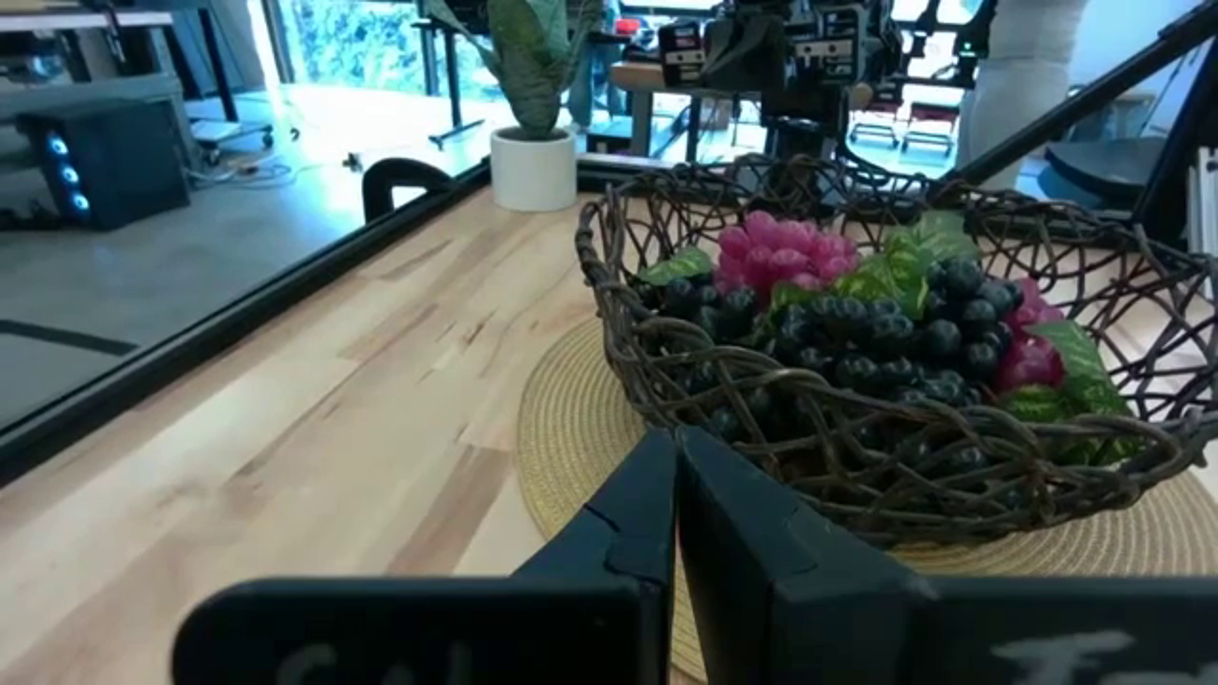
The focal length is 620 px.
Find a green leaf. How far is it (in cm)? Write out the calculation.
Pixel: (687, 265)
Opposite edges: (638, 275), (708, 257)
Size in the image = sqrt((708 - 638)**2 + (275 - 257)**2) = 72 px
Real size ~ 4.4 cm
Distance = focal length * real size / size in the image = 620 * 4.4 / 72 = 37.9 cm
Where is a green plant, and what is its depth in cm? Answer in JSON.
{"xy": [530, 58], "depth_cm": 59.4}
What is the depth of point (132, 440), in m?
0.327
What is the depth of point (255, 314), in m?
0.436
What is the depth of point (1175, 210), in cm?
59.7
